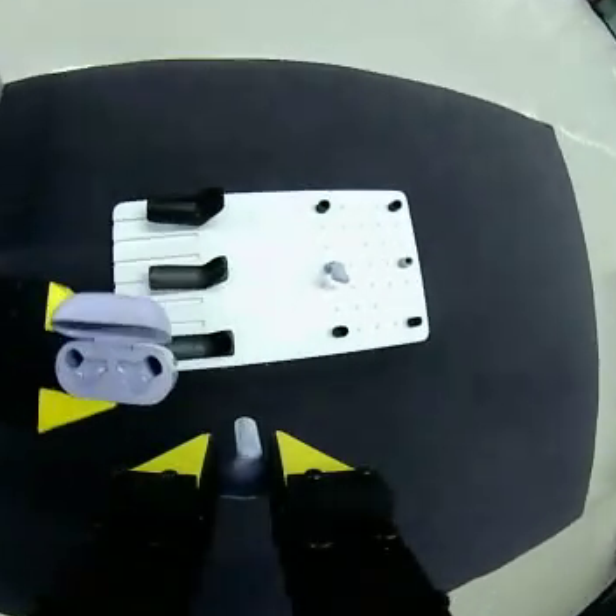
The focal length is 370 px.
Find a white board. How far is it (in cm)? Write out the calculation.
Pixel: (279, 303)
Edges: (263, 194), (275, 361)
Apparent size = sqrt((275 - 263)^2 + (361 - 194)^2) = 167 px
Actual size ≈ 15.7 cm
Depth = focal length * actual size / apparent size = 370 * 15.7 / 167 = 34.8 cm
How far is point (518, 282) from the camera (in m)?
0.372
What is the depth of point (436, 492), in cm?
32.7
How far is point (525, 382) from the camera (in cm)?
35.7
